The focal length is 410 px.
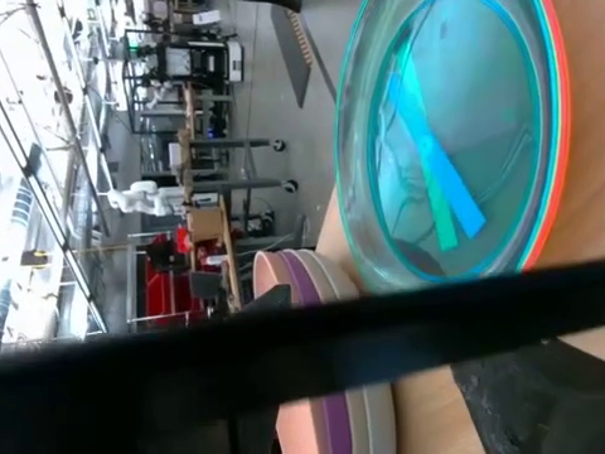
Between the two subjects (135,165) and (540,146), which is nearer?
(540,146)

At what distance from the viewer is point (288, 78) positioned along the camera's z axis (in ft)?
11.390

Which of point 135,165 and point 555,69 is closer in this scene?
point 555,69

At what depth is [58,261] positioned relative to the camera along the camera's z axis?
420.6 cm

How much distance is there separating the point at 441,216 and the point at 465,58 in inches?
2.58

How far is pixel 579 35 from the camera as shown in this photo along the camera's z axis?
0.115 m

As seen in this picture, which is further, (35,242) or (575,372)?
(35,242)

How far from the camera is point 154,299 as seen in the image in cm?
429.4

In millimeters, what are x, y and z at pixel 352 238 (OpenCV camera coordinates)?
(31, 8, 254)

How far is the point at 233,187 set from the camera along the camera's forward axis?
342.9cm

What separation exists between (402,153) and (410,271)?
0.200 ft

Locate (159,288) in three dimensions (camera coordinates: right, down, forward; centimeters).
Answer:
(-149.6, 64.2, 433.1)

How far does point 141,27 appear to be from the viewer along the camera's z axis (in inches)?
173.79

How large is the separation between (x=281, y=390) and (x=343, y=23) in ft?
8.538

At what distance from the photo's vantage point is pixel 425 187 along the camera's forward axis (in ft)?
0.628

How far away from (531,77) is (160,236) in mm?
4863

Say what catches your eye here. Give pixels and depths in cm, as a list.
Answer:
- teal plate (445,139): 17.4 cm

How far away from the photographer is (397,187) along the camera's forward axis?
0.711 feet
